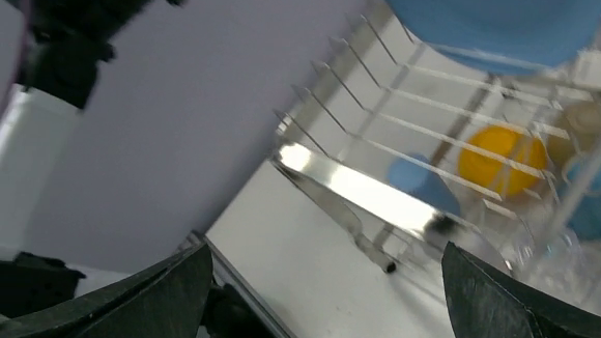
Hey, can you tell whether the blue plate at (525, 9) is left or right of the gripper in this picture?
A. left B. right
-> B
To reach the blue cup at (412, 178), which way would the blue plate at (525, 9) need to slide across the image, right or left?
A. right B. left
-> B
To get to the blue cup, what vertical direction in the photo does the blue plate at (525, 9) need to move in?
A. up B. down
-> B
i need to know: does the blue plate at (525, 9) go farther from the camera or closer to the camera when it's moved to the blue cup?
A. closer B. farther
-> B
